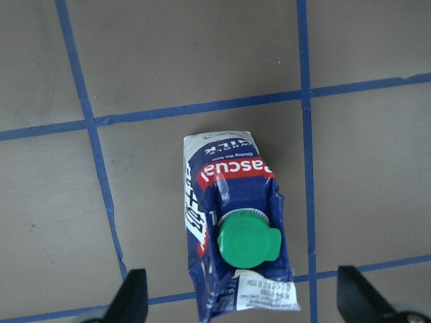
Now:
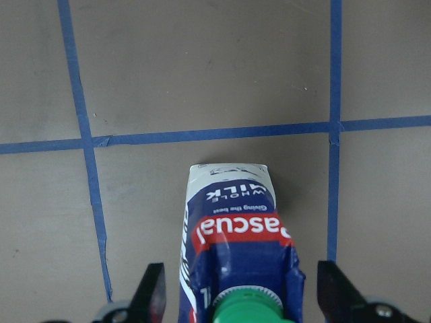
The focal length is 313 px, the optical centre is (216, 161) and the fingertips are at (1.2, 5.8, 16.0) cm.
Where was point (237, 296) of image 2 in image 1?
[235, 215]
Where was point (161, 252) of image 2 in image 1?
[164, 215]
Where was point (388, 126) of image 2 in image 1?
[350, 90]
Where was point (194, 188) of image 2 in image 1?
[192, 150]
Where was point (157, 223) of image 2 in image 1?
[158, 190]
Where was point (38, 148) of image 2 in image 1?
[46, 131]
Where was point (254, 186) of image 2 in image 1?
[241, 141]
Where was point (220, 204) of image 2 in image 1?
[217, 155]
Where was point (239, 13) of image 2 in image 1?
out of view
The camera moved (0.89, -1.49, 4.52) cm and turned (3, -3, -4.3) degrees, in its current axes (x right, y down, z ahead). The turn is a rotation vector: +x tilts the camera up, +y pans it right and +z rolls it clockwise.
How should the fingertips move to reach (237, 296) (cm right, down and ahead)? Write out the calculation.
In image 1: (235, 215)
Lens distortion: small
With the camera's turn undone = (235, 215) rotated by (-3, 3, 4.3) degrees = (247, 234)
Parallax in y = 234 - 296 = -62 px
Pixels from centre = 234 - 161 = 73 px
Depth = (focal length · move down - pixels from centre · move ahead) / parallax = (313 · (-1.49) - 73 · 4.52) / (-62) = (-466.37 - 329.96) / (-62) = -796.33 / (-62) = 12.8 cm
Right of the camera = (x - centre x) · depth / focal length = (237 - 216) · 12.8 / 313 = 0.9 cm
Down from the camera = (y - centre y) · depth / focal length = (296 - 161) · 12.8 / 313 = 5.5 cm
From the fingertips = (right, down, depth) - fingertips = (0.9, 5.5, 12.8) - (1.2, 5.8, 16.0) = (-0.3, -0.3, -3.2) cm
Between the fingers? maybe
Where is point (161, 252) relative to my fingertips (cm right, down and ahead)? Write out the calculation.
In image 1: (164, 215)
Lens distortion: small
With the camera's turn undone = (164, 215) rotated by (-3, 3, 4.3) degrees = (176, 228)
Parallax in y = 228 - 252 = -24 px
Pixels from centre = 228 - 161 = 67 px
Depth = (focal length · move down - pixels from centre · move ahead) / parallax = (313 · (-1.49) - 67 · 4.52) / (-24) = (-466.37 - 302.84) / (-24) = -769.21 / (-24) = 32.1 cm
Right of the camera = (x - centre x) · depth / focal length = (161 - 216) · 32.1 / 313 = -5.6 cm
Down from the camera = (y - centre y) · depth / focal length = (252 - 161) · 32.1 / 313 = 9.3 cm
From the fingertips = (right, down, depth) - fingertips = (-5.6, 9.3, 32.1) - (1.2, 5.8, 16.0) = (-6.8, 3.5, 16.1) cm
Between the fingers? no
